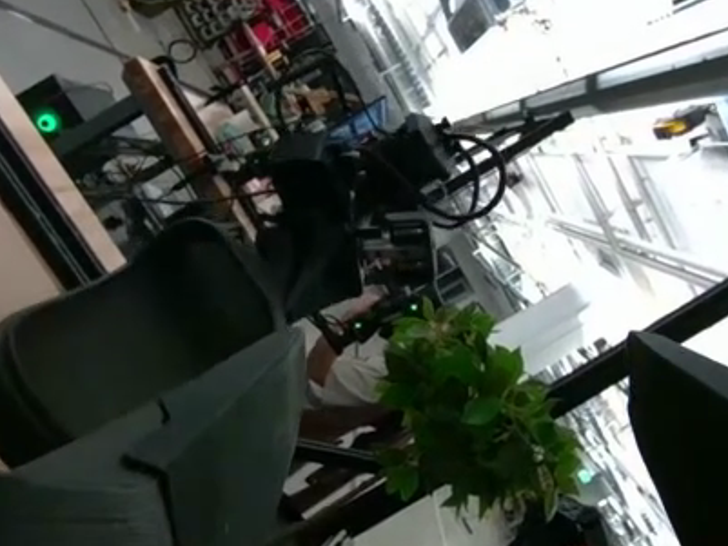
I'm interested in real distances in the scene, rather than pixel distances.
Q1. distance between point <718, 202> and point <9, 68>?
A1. 13 feet

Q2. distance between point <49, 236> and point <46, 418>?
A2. 2 feet

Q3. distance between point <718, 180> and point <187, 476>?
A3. 13 feet

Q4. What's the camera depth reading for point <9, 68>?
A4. 10 feet

